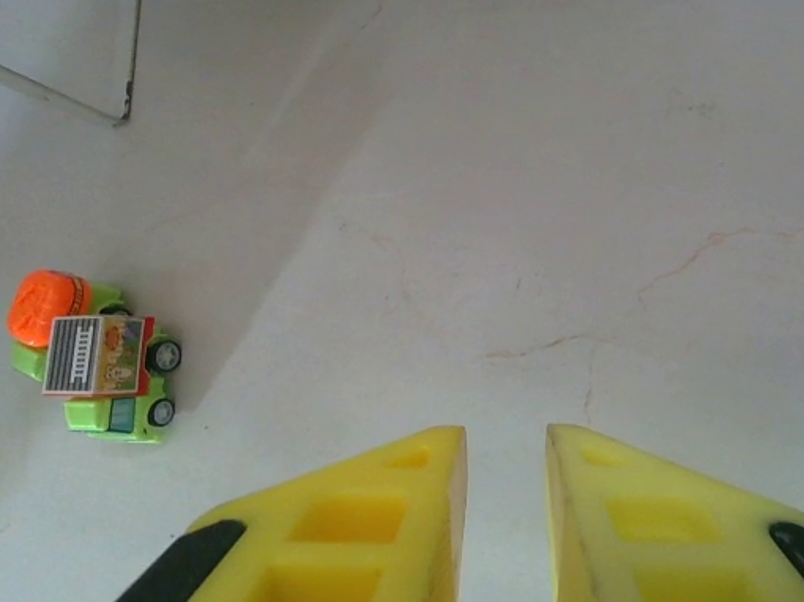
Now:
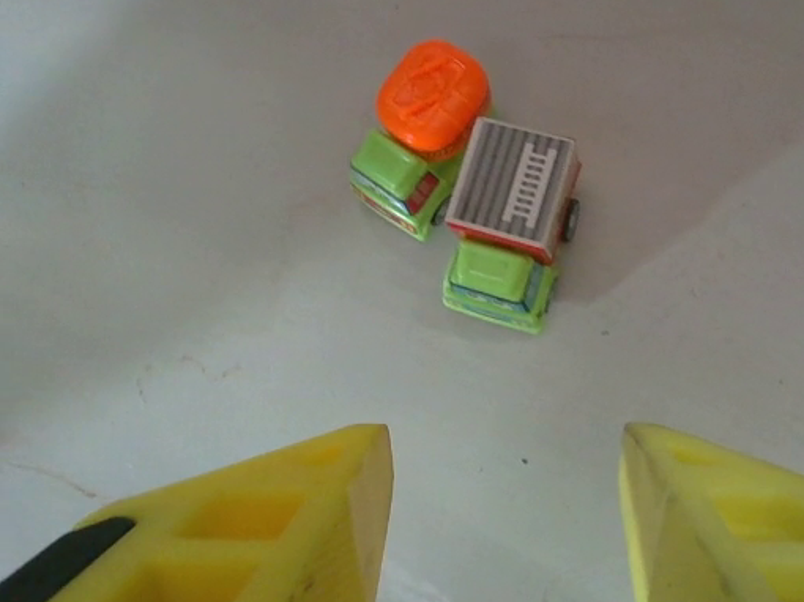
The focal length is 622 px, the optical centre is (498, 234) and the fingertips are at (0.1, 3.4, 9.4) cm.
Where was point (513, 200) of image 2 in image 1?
[74, 367]
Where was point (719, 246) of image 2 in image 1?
[262, 342]
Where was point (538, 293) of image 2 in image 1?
[135, 417]
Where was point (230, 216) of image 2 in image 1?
out of view
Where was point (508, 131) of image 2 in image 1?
[68, 322]
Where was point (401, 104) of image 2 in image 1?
[13, 322]
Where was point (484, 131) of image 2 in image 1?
[56, 327]
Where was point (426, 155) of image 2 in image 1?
[41, 349]
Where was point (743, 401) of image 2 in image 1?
[288, 450]
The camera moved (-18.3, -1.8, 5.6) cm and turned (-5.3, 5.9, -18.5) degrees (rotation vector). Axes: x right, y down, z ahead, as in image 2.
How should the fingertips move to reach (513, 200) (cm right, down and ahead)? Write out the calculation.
In image 1: (74, 367)
Lens distortion: small
Corrected for the turn = (74, 367) rotated by (5.3, -5.9, 18.5) degrees = (-37, 155)
Parallax in x = -37 − 513 = -550 px
Pixels from centre = -37 − 498 = -535 px
Depth = (focal length × move right − pixels from centre × move ahead) ÷ parallax = (622 × (-18.3) − (-535) × 5.6) ÷ (-550) = (-11382.6 − (-2996)) ÷ (-550) = -8386.6 ÷ (-550) = 15.2 cm
Right of the camera = (x − centre x) × depth ÷ focal length = (513 − 498) × 15.2 ÷ 622 = 0.4 cm
Down from the camera = (y − centre y) × depth ÷ focal length = (200 − 234) × 15.2 ÷ 622 = -0.8 cm
Offset = (right, down, depth) − fingertips = (0.4, -0.8, 15.2) − (0.1, 3.4, 9.4) = (0.3, -4.2, 5.8) cm
Between the fingers? no
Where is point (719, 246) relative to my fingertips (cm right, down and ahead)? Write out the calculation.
In image 1: (262, 342)
Lens distortion: small
Corrected for the turn = (262, 342) rotated by (5.3, -5.9, 18.5) degrees = (174, 194)
Parallax in x = 174 − 719 = -545 px
Pixels from centre = 174 − 498 = -324 px
Depth = (focal length × move right − pixels from centre × move ahead) ÷ parallax = (622 × (-18.3) − (-324) × 5.6) ÷ (-545) = (-11382.6 − (-1814.4)) ÷ (-545) = -9568.2 ÷ (-545) = 17.6 cm
Right of the camera = (x − centre x) × depth ÷ focal length = (719 − 498) × 17.6 ÷ 622 = 6.3 cm
Down from the camera = (y − centre y) × depth ÷ focal length = (246 − 234) × 17.6 ÷ 622 = 0.3 cm
Offset = (right, down, depth) − fingertips = (6.3, 0.3, 17.6) − (0.1, 3.4, 9.4) = (6.2, -3.1, 8.2) cm
Between the fingers? no
